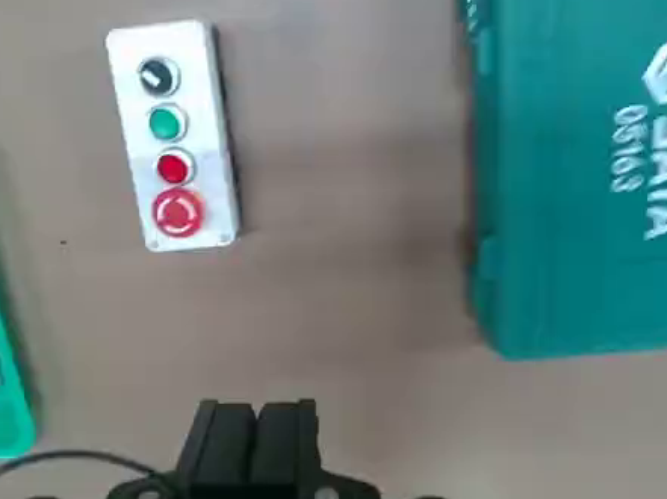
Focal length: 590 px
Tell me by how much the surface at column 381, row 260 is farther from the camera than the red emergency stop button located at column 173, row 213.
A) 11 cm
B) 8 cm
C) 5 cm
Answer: A
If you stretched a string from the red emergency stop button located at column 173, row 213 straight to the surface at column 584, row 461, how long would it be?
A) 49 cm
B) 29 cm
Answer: A
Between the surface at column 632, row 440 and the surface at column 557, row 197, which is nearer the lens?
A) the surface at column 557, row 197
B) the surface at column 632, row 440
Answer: A
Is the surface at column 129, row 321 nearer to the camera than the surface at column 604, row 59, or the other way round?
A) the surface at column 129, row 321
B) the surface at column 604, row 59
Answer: B
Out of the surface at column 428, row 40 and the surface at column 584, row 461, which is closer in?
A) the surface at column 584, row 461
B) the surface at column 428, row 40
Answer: B
